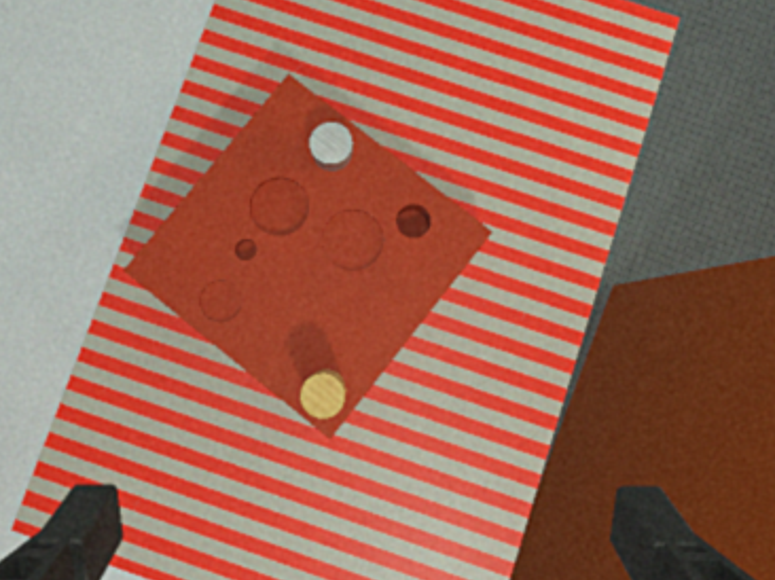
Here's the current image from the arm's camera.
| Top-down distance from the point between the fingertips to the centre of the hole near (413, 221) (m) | 0.127 m |
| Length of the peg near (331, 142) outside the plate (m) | 0.022 m |
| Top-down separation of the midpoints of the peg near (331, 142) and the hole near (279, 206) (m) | 0.056 m |
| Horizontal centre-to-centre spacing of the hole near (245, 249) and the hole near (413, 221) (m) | 0.124 m |
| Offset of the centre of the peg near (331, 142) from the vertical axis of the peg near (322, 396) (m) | 0.173 m |
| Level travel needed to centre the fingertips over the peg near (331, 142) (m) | 0.174 m |
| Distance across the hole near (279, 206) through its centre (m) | 0.044 m |
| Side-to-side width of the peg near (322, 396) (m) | 0.028 m |
